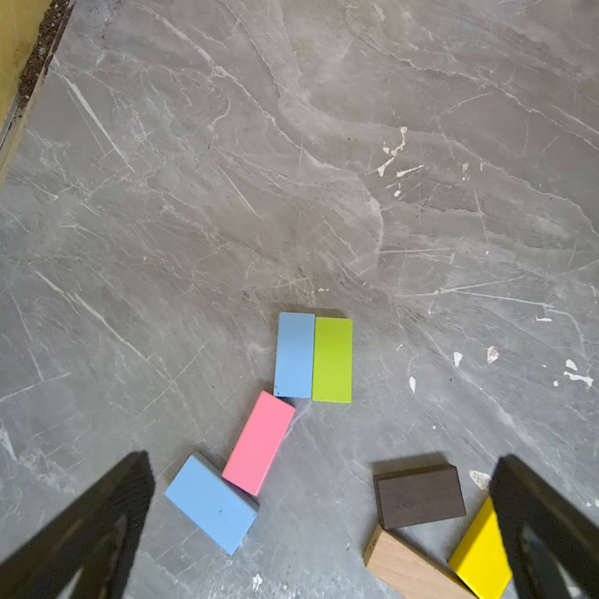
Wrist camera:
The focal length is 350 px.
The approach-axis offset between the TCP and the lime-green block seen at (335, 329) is 7 inches.
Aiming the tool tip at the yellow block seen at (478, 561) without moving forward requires 4 inches right and 7 inches down.
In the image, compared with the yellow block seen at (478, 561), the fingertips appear higher.
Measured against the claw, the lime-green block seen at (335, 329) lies right.
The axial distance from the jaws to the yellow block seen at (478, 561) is 3 inches.
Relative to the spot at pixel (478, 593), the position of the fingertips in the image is higher.
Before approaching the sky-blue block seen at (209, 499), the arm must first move 3 inches left and 6 inches down.
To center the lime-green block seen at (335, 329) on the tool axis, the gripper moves 1 inch right and 3 inches down.
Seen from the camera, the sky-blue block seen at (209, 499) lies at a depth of 10 inches.
